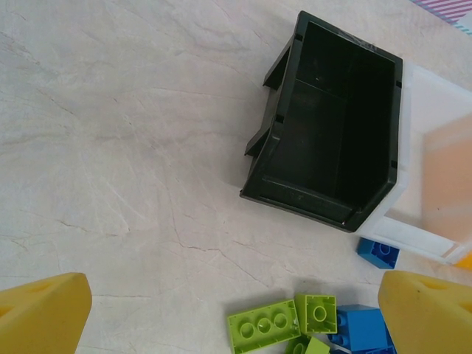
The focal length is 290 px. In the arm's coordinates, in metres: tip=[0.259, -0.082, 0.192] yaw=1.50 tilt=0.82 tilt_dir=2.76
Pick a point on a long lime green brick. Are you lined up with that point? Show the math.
Long lime green brick: pixel (256, 328)
Where the gripper would land if lowered straight down: (170, 278)
Error right in the image ≈ 0.075 m
Error up in the image ≈ -0.042 m
Image right, in the arm's axes = (cos(yaw), sin(yaw)) = (cos(1.50), sin(1.50)) = (0.071, 0.997)
Image up, in the arm's axes = (-sin(yaw), cos(yaw)) = (-0.997, 0.071)
Move = error right × image right + error up × image up = 0.075 × (0.071, 0.997) + (-0.042) × (-0.997, 0.071) = (0.047, 0.072) m
New position = tip + move = (0.259, -0.082) + (0.047, 0.072) = (0.306, -0.010) m
Length of the move = √(0.047² + 0.072²) = 0.086 m
Lined up (within 0.02 m)? 0.086 ≥ 0.02, so no
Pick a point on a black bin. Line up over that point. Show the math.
Black bin: pixel (323, 149)
Where the gripper would land if lowered straight down: (170, 278)
Error right in the image ≈ 0.162 m
Error up in the image ≈ 0.139 m
Image right, in the arm's axes = (cos(yaw), sin(yaw)) = (cos(1.50), sin(1.50)) = (0.071, 0.997)
Image up, in the arm's axes = (-sin(yaw), cos(yaw)) = (-0.997, 0.071)
Move = error right × image right + error up × image up = 0.162 × (0.071, 0.997) + 0.139 × (-0.997, 0.071) = (-0.127, 0.171) m
New position = tip + move = (0.259, -0.082) + (-0.127, 0.171) = (0.132, 0.089) m
Length of the move = √((-0.127)² + 0.171²) = 0.213 m
Lined up already (within 0.02 m)? 0.213 ≥ 0.02, so no
